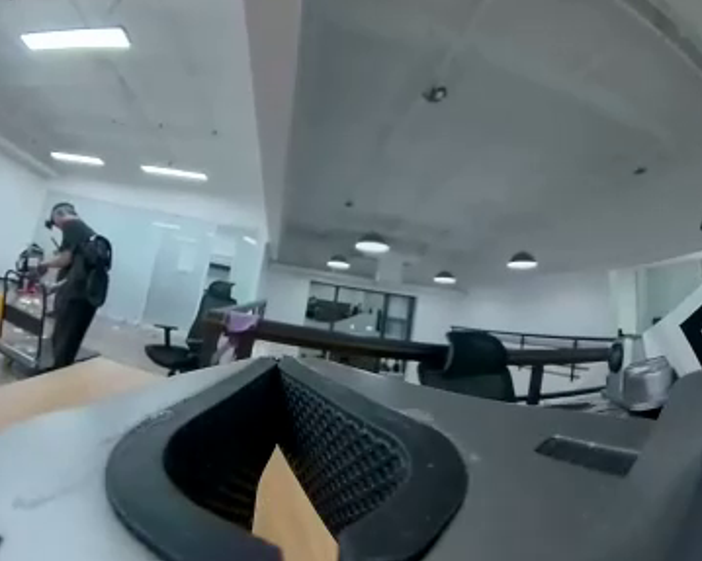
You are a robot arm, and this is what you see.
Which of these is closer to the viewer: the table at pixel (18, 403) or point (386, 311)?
table at pixel (18, 403)
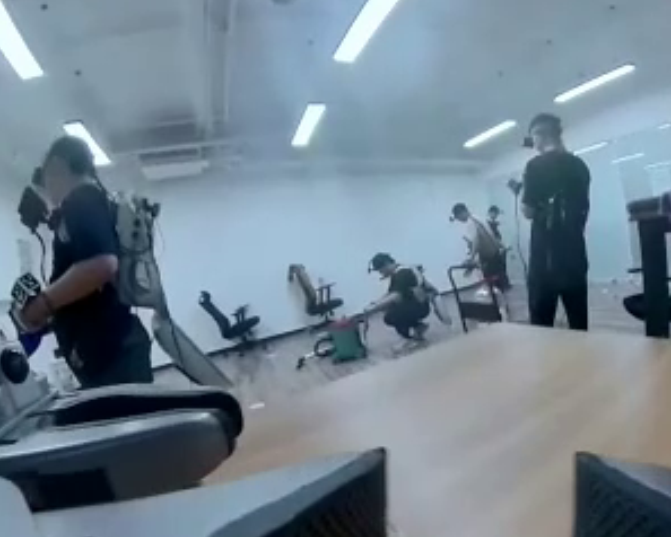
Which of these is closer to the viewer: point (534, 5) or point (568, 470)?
point (568, 470)
